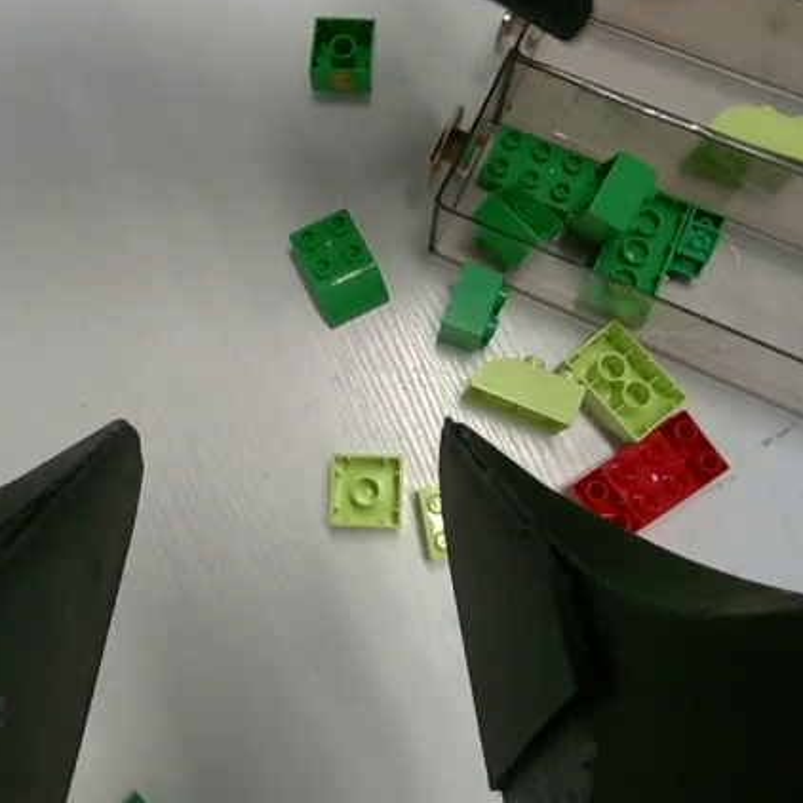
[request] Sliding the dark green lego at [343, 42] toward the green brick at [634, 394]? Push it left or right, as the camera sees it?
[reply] right
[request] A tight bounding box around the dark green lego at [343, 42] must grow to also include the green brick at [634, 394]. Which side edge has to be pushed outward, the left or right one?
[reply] right
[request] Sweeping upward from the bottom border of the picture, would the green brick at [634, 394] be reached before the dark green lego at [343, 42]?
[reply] yes
